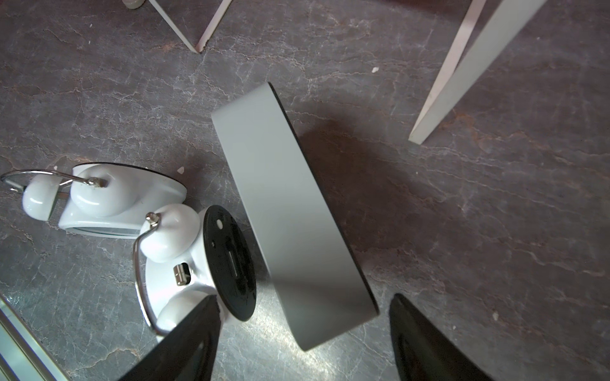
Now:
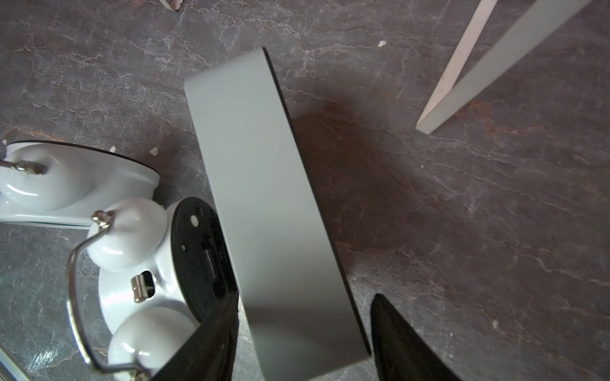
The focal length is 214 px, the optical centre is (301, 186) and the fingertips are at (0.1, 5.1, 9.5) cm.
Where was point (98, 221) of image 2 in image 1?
[150, 220]
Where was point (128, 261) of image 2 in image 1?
[171, 253]
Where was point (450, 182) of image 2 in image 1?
[443, 186]
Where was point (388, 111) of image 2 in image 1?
[383, 126]
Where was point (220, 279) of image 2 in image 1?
[241, 277]
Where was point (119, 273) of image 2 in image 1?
[163, 263]
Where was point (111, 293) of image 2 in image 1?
[155, 281]
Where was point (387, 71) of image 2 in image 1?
[380, 92]
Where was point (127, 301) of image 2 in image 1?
[170, 286]
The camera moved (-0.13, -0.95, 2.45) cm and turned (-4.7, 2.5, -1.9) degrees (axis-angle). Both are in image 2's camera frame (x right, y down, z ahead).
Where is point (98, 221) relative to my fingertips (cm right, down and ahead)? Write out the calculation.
Same point in image 1: (150, 220)
Lens distortion: small
Corrected for the turn = (150, 220) rotated by (4.7, -2.5, 1.9) degrees = (136, 198)
Parallax in x = 136 − 98 = 38 px
Pixels from centre = 136 − 301 = -165 px
Depth = (focal length × move right − pixels from centre × move ahead) / parallax = (214 × (-0.13) − (-165) × 2.45) / 38 = (-27.82 − (-404.25)) / 38 = 376.43 / 38 = 9.9 cm
Right of the camera = (x − centre x) × depth / focal length = (98 − 301) × 9.9 / 214 = -9.4 cm
Down from the camera = (y − centre y) × depth / focal length = (221 − 186) × 9.9 / 214 = 1.6 cm
From the fingertips = (right, down, depth) − fingertips = (-9.4, 1.6, 9.9) − (0.1, 5.1, 9.5) = (-9.5, -3.5, 0.4) cm
Between the fingers? no
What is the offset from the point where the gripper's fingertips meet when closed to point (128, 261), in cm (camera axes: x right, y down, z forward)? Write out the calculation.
Same point in image 1: (171, 253)
Lens distortion: small
Corrected for the turn = (171, 253) rotated by (4.7, -2.5, 1.9) degrees = (159, 231)
Parallax in x = 159 − 128 = 31 px
Pixels from centre = 159 − 301 = -142 px
Depth = (focal length × move right − pixels from centre × move ahead) / parallax = (214 × (-0.13) − (-142) × 2.45) / 31 = (-27.82 − (-347.9)) / 31 = 320.08 / 31 = 10.3 cm
Right of the camera ≈ -8.3 cm
Down from the camera ≈ 3.4 cm
From the fingertips = (right, down, depth) − fingertips = (-8.3, 3.4, 10.3) − (0.1, 5.1, 9.5) = (-8.4, -1.7, 0.8) cm
Between the fingers? no
